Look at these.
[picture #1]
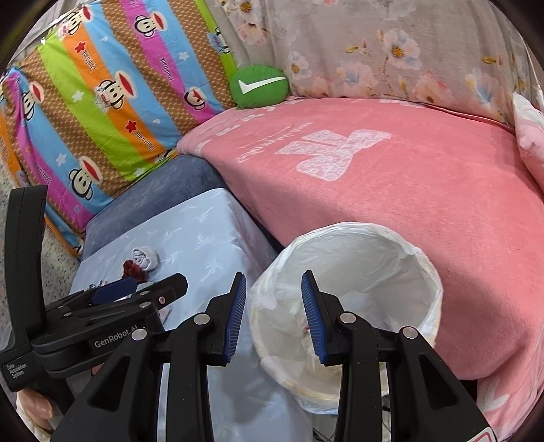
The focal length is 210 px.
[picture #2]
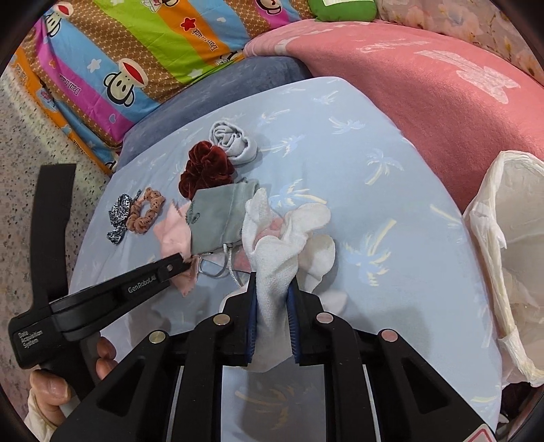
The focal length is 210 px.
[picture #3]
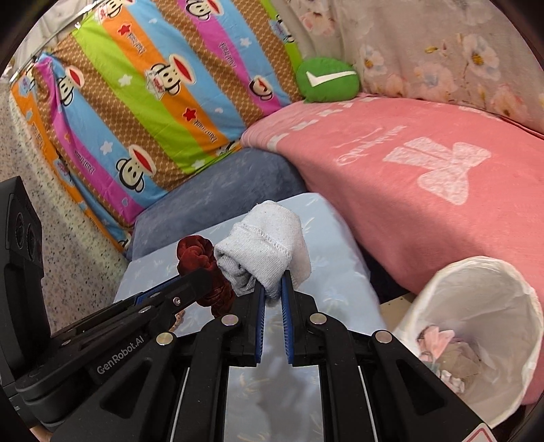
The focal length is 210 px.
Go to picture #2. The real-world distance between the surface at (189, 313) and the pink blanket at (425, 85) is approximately 44 cm.
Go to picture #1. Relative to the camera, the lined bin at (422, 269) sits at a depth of 22 cm.
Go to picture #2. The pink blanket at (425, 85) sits 21 cm from the camera.
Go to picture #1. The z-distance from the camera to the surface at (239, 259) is 36 cm.
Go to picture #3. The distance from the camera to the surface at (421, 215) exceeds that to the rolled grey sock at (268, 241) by 18 cm.
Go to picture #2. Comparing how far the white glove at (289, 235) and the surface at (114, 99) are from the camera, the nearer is the white glove at (289, 235).
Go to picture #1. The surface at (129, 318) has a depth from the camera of 8 cm.
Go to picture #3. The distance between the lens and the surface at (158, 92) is 67 cm.
